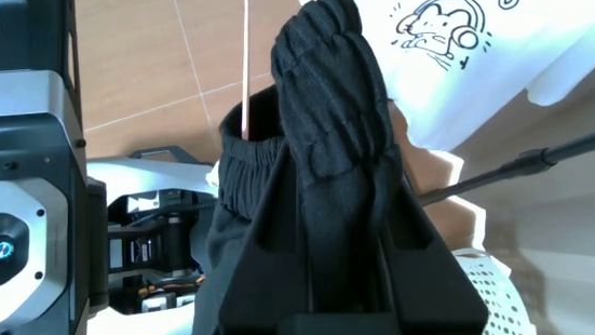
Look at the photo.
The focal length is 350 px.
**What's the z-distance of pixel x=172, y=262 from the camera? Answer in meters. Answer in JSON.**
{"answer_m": 0.978}

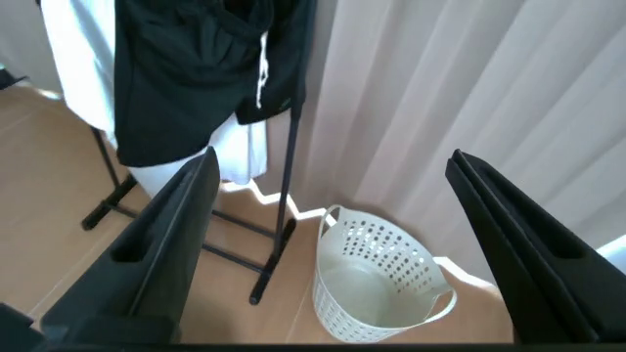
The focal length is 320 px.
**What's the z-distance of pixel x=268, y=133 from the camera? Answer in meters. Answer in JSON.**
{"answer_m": 1.107}

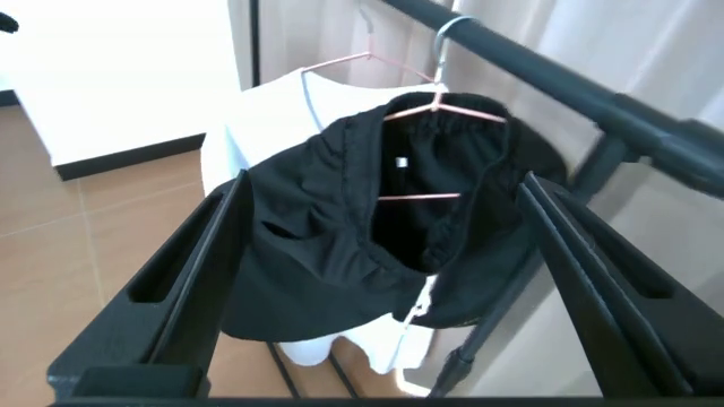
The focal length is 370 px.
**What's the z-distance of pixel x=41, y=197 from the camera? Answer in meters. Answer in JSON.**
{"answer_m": 1.508}

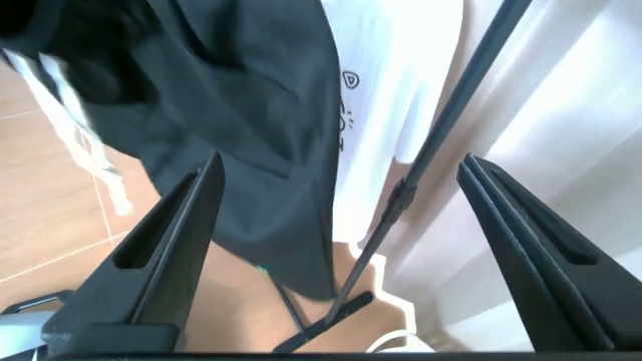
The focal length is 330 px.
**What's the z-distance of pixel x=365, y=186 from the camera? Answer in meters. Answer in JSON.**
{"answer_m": 0.779}

